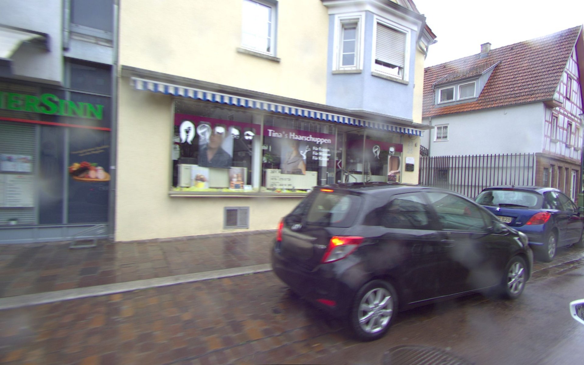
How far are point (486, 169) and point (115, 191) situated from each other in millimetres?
19514

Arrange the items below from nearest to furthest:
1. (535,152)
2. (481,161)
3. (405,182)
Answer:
(405,182), (535,152), (481,161)

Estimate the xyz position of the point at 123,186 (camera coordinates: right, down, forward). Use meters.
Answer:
(-3.58, 0.03, 6.28)

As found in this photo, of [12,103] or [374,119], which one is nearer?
[12,103]

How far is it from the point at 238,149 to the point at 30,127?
5971 mm

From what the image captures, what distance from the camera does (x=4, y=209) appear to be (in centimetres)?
576

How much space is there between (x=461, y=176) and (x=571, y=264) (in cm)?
1466

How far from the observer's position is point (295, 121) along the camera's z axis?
9.01 meters

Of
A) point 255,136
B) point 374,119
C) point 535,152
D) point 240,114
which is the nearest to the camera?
point 255,136

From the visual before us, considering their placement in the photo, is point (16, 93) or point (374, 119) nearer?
point (16, 93)

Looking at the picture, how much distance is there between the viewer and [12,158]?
5.71 metres

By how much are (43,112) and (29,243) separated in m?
2.45

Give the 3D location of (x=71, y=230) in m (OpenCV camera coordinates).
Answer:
(-4.57, 0.90, 6.14)

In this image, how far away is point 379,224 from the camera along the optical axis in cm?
307

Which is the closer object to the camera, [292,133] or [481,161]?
[292,133]

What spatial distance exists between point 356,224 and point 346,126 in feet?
23.1

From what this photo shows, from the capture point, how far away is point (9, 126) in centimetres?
578

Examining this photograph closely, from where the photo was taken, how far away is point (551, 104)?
56.3ft

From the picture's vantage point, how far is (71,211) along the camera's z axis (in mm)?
6173

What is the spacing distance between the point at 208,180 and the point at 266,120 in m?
2.80

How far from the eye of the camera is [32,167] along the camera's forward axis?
578 centimetres

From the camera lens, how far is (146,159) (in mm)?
6447

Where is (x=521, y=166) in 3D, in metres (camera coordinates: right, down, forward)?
(12.63, -0.95, 16.65)
